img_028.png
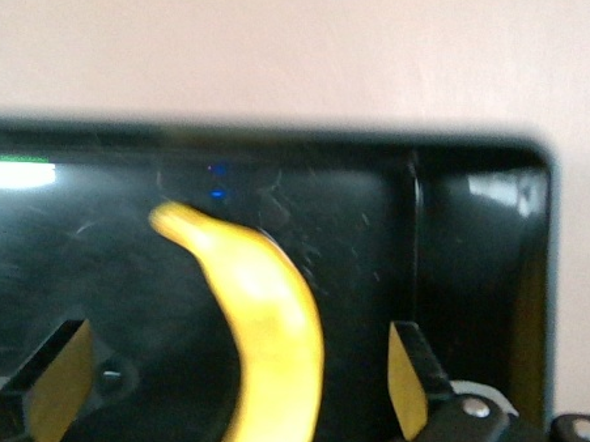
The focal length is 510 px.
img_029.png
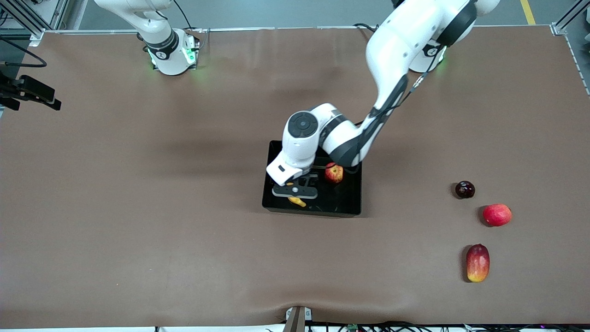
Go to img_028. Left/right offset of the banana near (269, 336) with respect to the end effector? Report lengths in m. 0.009 metres right
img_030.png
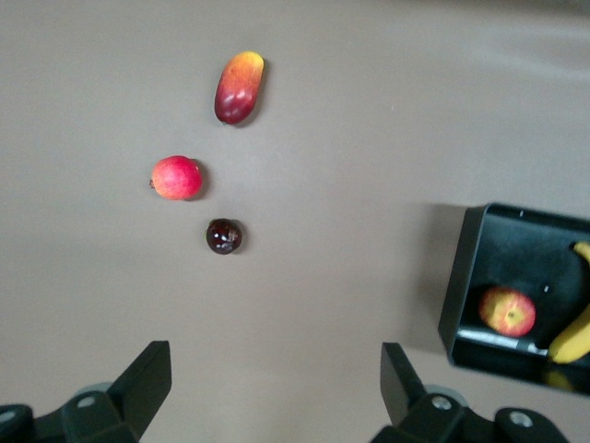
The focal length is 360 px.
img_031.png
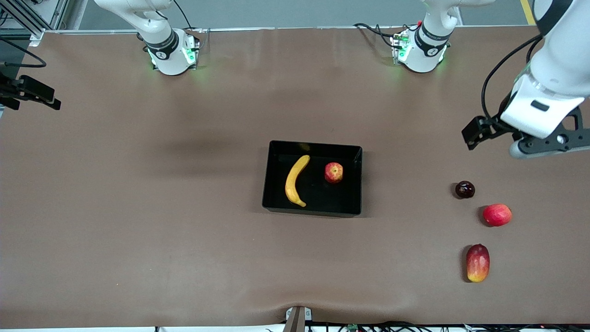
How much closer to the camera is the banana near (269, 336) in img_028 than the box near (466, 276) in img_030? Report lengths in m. 0.289 metres
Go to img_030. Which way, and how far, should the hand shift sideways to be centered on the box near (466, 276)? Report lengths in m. 0.250 metres right
